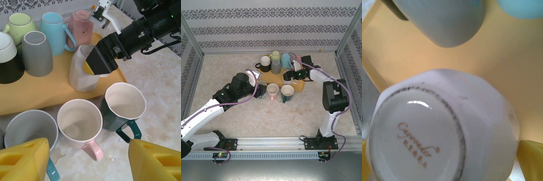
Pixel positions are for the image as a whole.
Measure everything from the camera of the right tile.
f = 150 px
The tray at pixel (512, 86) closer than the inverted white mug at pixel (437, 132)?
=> No
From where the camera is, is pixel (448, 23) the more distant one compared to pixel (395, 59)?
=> No
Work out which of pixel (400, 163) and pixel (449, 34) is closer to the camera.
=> Pixel (400, 163)
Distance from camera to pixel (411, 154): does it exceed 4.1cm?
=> Yes
